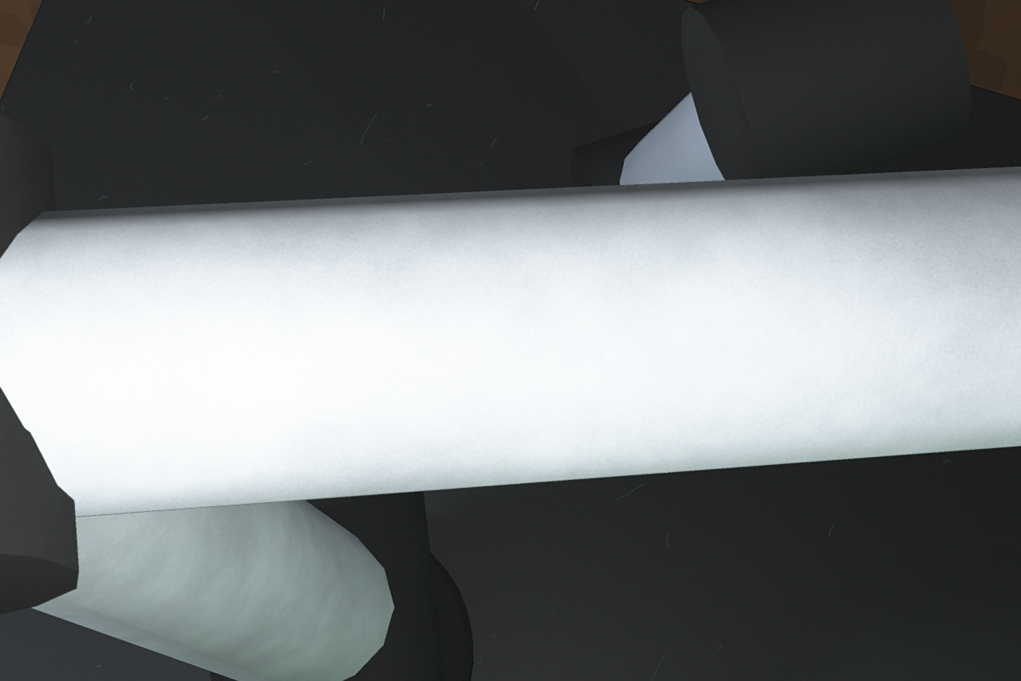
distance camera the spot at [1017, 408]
The camera is 59.4 centimetres from the spot at [1017, 408].
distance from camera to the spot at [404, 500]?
The camera is 102.6 centimetres from the spot at [404, 500].
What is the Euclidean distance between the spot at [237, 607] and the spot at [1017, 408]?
About 32.3 centimetres.
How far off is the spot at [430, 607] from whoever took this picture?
Maybe 102.7 centimetres.
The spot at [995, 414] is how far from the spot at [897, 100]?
That's roughly 18.6 centimetres.
